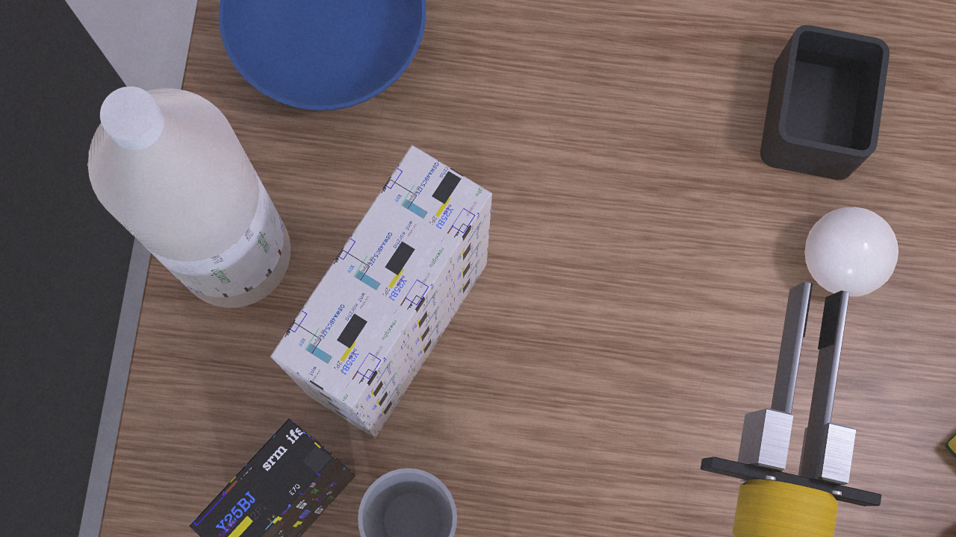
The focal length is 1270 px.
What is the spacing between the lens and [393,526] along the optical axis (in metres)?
0.922

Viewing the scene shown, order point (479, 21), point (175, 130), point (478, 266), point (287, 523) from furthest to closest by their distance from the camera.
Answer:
point (479, 21)
point (478, 266)
point (287, 523)
point (175, 130)

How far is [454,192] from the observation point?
777 mm

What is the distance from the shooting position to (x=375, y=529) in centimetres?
88.7

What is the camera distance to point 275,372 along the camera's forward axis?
950 mm

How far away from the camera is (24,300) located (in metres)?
1.377

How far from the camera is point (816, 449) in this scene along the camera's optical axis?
0.634 m

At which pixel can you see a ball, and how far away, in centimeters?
(851, 251), 90.9 centimeters

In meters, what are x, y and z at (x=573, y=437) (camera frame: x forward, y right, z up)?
(0.942, 0.071, -0.126)

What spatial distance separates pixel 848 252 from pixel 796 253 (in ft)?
0.224

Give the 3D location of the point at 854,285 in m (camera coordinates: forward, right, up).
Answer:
(0.920, 0.273, -0.012)

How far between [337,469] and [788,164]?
42.2cm

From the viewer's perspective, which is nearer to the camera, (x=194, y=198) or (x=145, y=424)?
(x=194, y=198)

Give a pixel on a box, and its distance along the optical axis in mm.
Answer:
(277, 489), 764 mm

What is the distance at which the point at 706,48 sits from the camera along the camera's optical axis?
39.84 inches

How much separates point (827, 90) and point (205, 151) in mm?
521

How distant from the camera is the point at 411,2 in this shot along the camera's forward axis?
0.991 m

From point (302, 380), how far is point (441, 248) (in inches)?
4.88

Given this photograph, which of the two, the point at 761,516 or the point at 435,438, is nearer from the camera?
the point at 761,516
